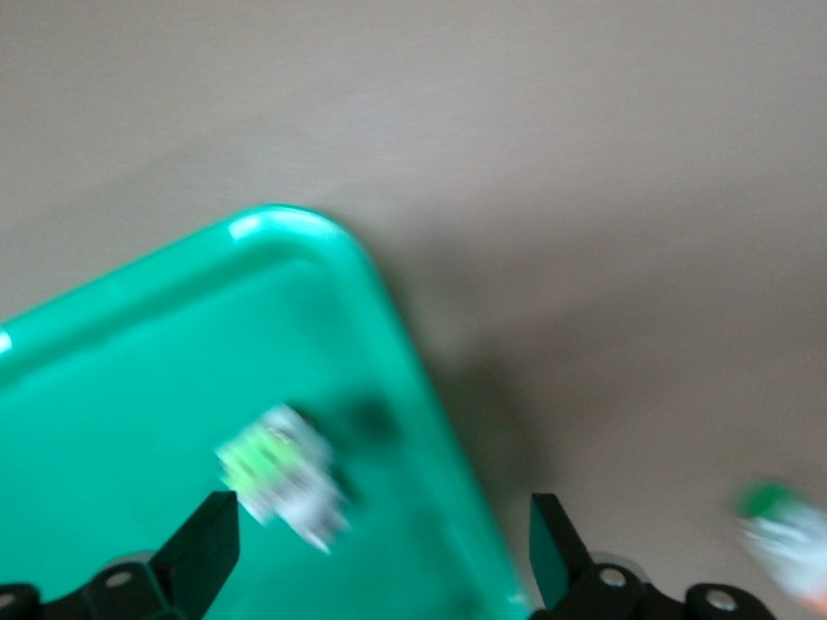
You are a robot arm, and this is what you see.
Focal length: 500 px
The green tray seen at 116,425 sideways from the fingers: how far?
140mm to the left
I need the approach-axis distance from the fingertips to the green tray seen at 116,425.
85mm
